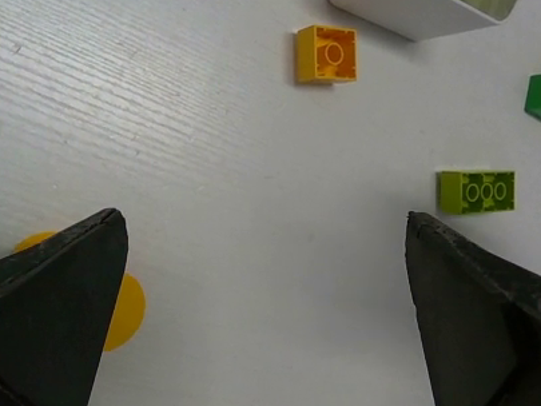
Q1. Of the small orange lego at (326, 51) and the lime-yellow studded plastic brick at (466, 192), which has the smaller depth?
A1. the small orange lego

Q2. With the gripper opened to 2 centimetres, will the small orange lego at (326, 51) fit between the fingers? Return a boolean.
A2. false

Q3. What gripper opening do I need for the lime-yellow studded plastic brick at (466, 192)? A rough figure will do. Write numbers in words.
A3. three centimetres

